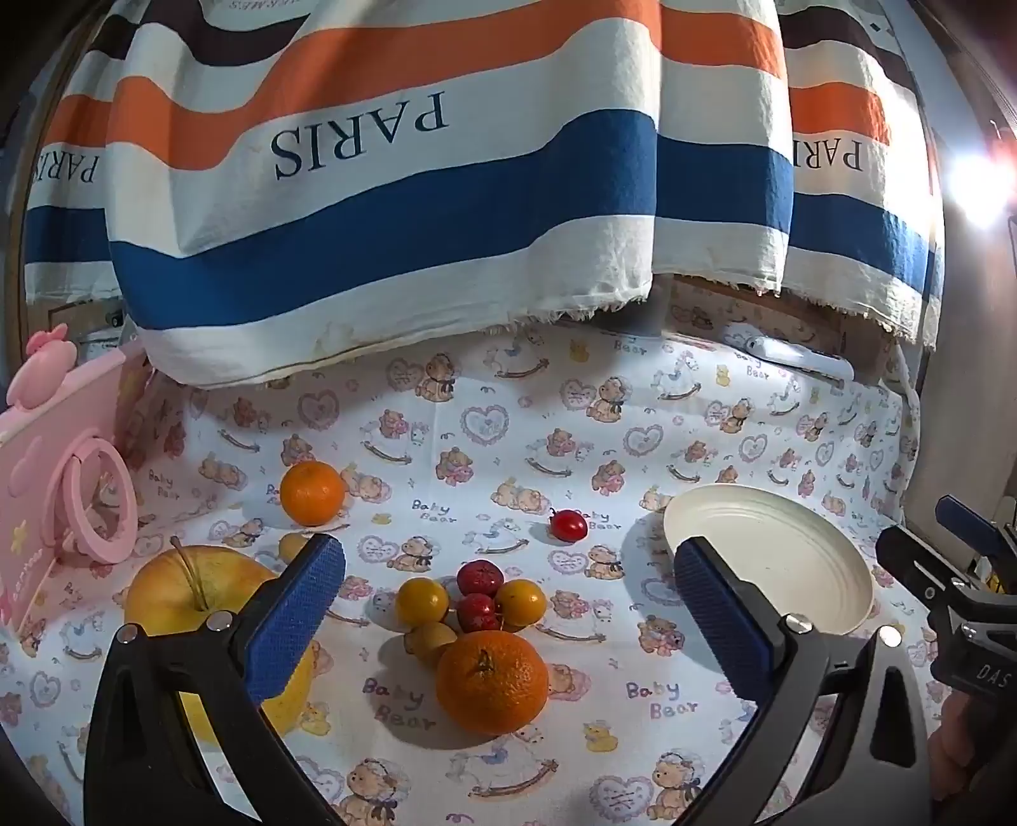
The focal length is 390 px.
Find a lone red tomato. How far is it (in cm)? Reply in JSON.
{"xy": [568, 525], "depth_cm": 27.3}
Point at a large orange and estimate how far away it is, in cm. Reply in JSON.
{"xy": [492, 680], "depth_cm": 13.0}
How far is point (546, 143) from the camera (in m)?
0.189
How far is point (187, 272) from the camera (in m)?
0.187
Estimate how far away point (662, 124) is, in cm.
19.9
